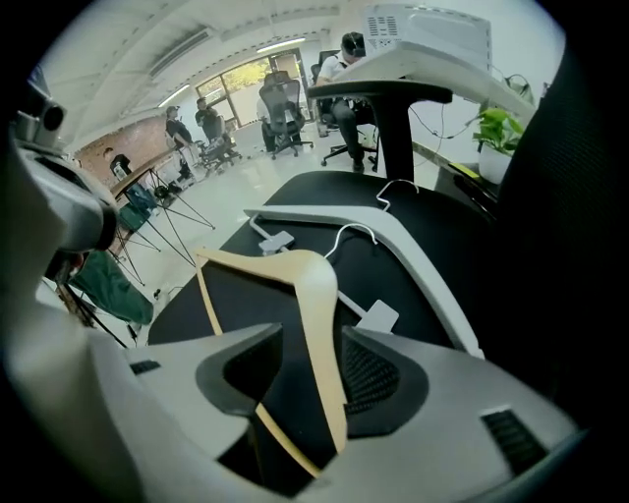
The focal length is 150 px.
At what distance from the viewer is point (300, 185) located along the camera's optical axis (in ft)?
0.993

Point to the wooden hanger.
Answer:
[319, 295]

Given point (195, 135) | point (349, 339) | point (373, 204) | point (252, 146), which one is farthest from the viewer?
point (252, 146)

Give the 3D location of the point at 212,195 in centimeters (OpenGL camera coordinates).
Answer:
(-147.8, 78.7, -185.9)

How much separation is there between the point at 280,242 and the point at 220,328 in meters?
0.138

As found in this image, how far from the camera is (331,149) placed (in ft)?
5.429

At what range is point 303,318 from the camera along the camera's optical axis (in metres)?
0.131

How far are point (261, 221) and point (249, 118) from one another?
4.301m

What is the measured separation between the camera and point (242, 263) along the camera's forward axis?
183 millimetres

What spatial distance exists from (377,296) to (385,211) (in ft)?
0.391

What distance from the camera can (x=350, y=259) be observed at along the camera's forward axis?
173 millimetres

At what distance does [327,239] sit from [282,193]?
17.3 cm

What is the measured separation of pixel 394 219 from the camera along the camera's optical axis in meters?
0.178

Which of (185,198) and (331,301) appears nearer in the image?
(331,301)

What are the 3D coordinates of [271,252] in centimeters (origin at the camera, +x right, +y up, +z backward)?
(-5.7, -0.6, -19.8)

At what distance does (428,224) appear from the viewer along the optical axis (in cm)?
17.1

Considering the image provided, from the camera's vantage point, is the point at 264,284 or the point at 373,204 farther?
the point at 373,204

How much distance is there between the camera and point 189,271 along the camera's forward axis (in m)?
1.059
